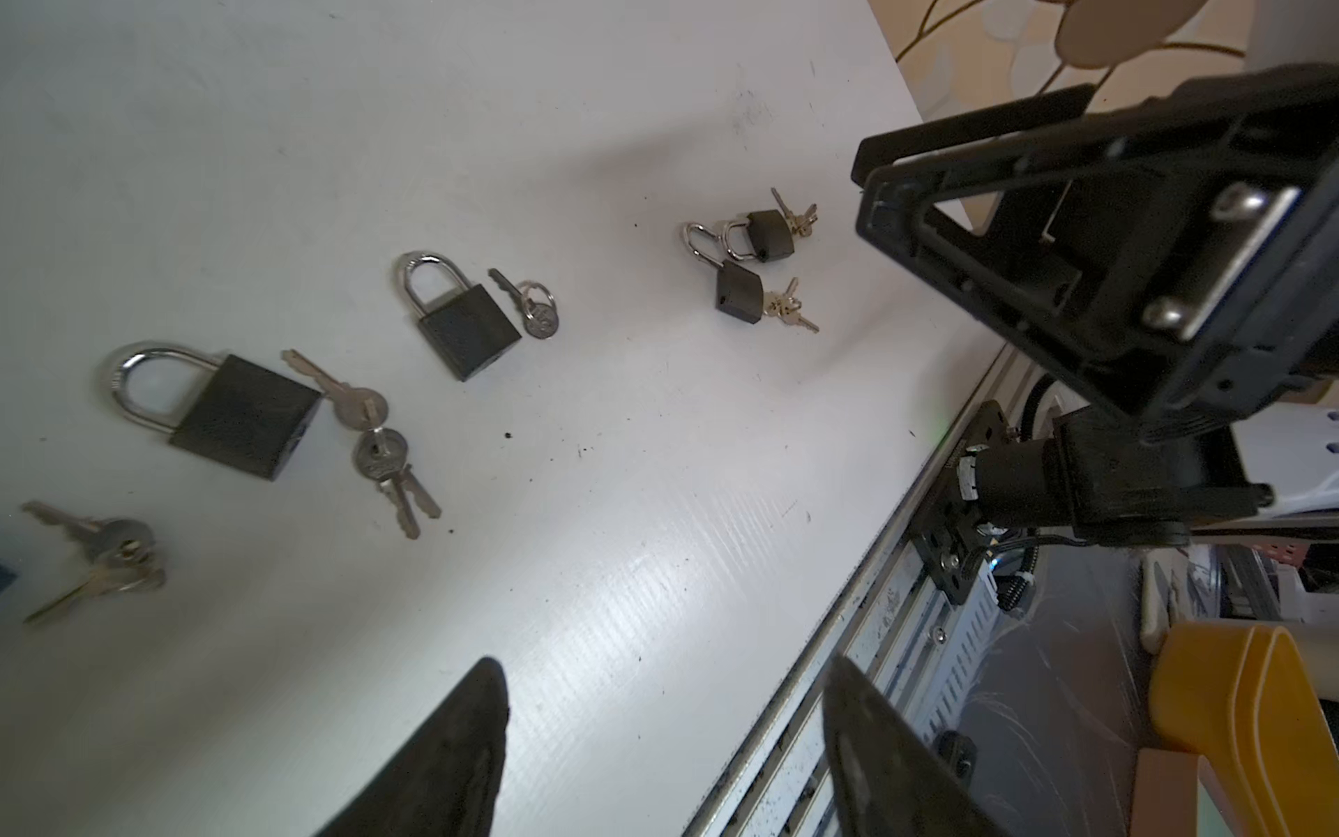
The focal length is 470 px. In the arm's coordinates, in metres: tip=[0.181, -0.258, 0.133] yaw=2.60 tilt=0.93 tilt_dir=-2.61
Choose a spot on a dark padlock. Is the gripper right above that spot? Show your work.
Dark padlock: pixel (736, 280)
Going straight down, the gripper lands at: (505, 635)
Offset right in the picture ≈ 0.115 m
Offset up in the picture ≈ 0.185 m
Picture right, in the arm's axes = (cos(yaw), sin(yaw)) = (cos(2.60), sin(2.60)) = (-0.857, 0.516)
Picture up, in the arm's axes = (-sin(yaw), cos(yaw)) = (-0.516, -0.857)
Move = offset right * picture right + offset up * picture up = 0.115 * (-0.857, 0.516) + 0.185 * (-0.516, -0.857) = (-0.194, -0.099) m
Target = tip + move = (0.181, -0.258) + (-0.194, -0.099) = (-0.013, -0.357) m
Distance to move = sqrt((-0.194)^2 + (-0.099)^2) = 0.218 m
Lined up (within 0.02 m)? 0.218 >= 0.02, so no
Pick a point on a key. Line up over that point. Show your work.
Key: pixel (360, 416)
Going straight down, the gripper lands at: (505, 635)
Offset right in the picture ≈ -0.063 m
Offset up in the picture ≈ 0.076 m
Picture right, in the arm's axes = (cos(yaw), sin(yaw)) = (cos(2.60), sin(2.60)) = (-0.857, 0.516)
Picture up, in the arm's axes = (-sin(yaw), cos(yaw)) = (-0.516, -0.857)
Move = offset right * picture right + offset up * picture up = -0.063 * (-0.857, 0.516) + 0.076 * (-0.516, -0.857) = (0.015, -0.098) m
Target = tip + move = (0.181, -0.258) + (0.015, -0.098) = (0.196, -0.356) m
Distance to move = sqrt(0.015^2 + (-0.098)^2) = 0.099 m
Already lined up (within 0.02 m)? 0.099 >= 0.02, so no
